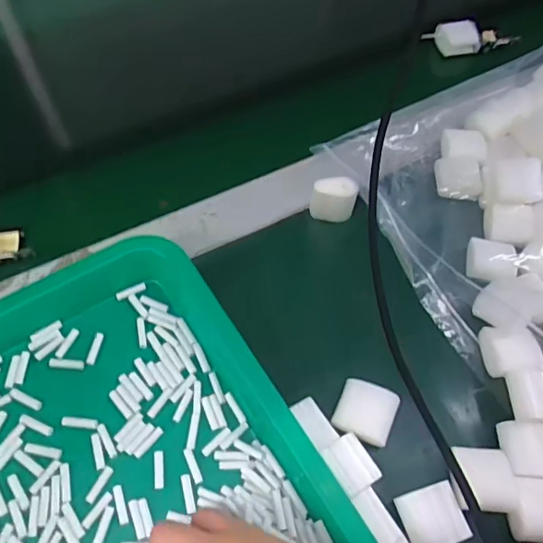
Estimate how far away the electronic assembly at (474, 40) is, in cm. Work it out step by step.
Edge pixels: (421, 36), (519, 39)
Actual size ≈ 10.7 cm
Size in the image = √((519 - 421)² + (39 - 36)²) = 98 px
Focal length ≈ 520 px
Depth = focal length · actual size / size in the image = 520 · 10.7 / 98 = 56.8 cm
